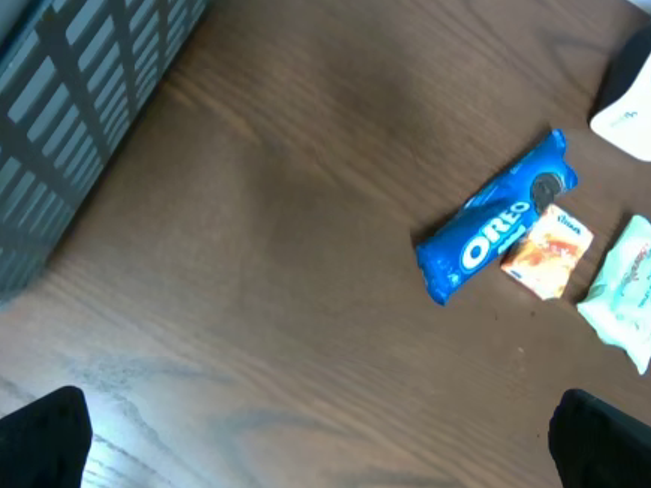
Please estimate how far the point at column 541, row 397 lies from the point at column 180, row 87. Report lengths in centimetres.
About 41.6 centimetres, straight-line.
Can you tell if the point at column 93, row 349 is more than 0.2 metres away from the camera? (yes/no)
yes
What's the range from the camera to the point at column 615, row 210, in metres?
I'd say 0.488 metres.
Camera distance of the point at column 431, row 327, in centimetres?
42.4 centimetres or so.
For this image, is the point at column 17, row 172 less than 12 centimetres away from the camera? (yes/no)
no
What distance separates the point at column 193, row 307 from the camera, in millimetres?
The point at column 193, row 307 sits about 379 millimetres away.
